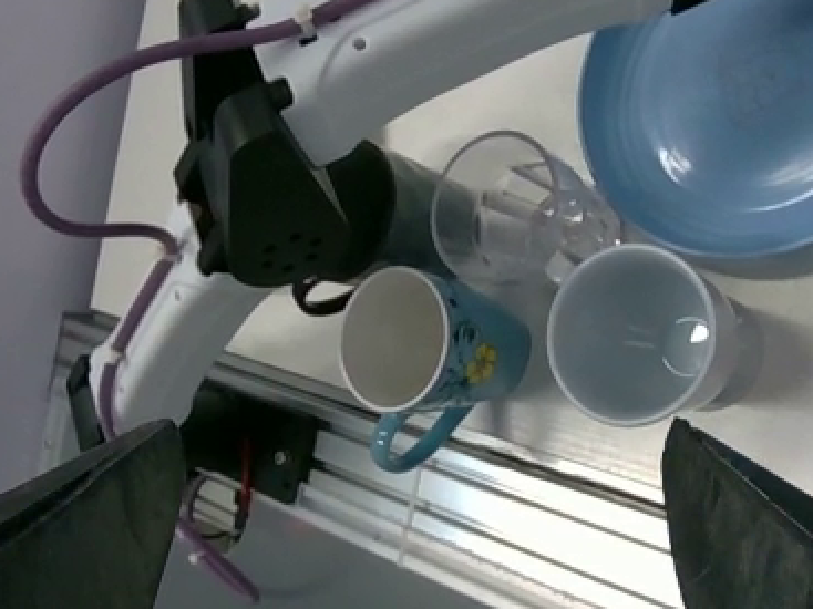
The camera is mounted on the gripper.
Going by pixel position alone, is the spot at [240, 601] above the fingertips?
no

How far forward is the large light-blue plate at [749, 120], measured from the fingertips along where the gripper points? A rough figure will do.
roughly 31 centimetres

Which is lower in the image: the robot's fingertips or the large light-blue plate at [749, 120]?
the robot's fingertips

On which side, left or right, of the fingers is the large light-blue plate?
right

